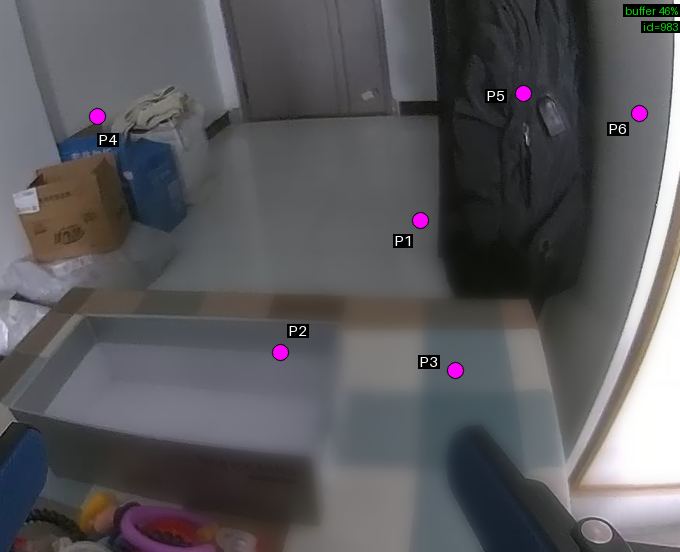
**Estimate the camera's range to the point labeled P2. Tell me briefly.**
I'd estimate 0.287 m.

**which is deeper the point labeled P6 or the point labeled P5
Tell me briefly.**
It would be the point labeled P5.

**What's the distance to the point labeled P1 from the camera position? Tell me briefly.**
1.413 m.

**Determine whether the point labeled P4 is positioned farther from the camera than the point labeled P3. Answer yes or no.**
Yes

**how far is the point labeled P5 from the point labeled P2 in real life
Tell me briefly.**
0.327 m

